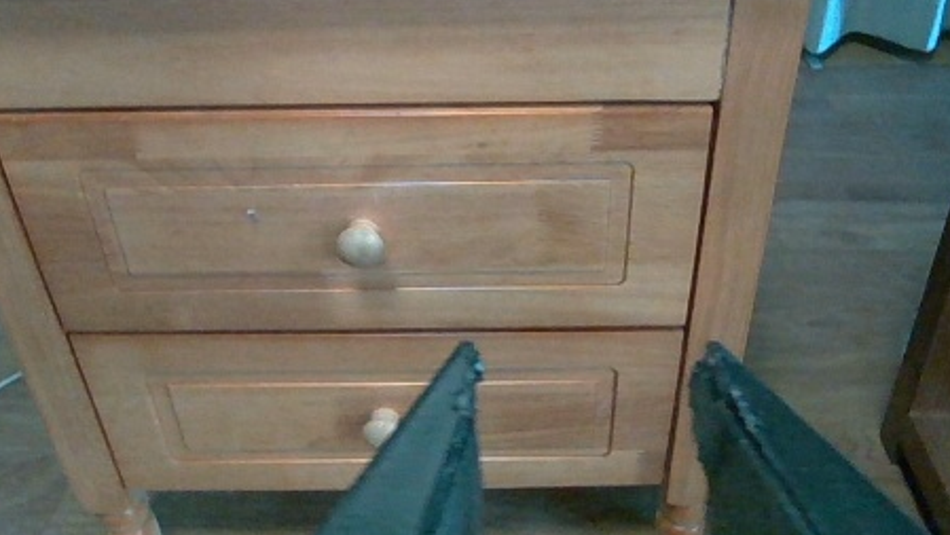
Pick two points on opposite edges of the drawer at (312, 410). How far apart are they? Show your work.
Real size: about 37.4 cm
Edge pixels: (98, 412), (672, 407)
Apparent size = sqrt((672 - 98)^2 + (412 - 407)^2) = 574 px
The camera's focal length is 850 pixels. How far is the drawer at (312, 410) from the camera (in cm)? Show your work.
Distance = focal length * real size / apparent size = 850 * 37.4 / 574 = 55.4 cm
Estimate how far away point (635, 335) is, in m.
0.519
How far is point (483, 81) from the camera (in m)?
0.423
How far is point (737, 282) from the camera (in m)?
0.493
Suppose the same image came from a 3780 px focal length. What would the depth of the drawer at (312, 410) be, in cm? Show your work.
Distance = focal length * real size / apparent size = 3780 * 37.4 / 574 = 246.3 cm
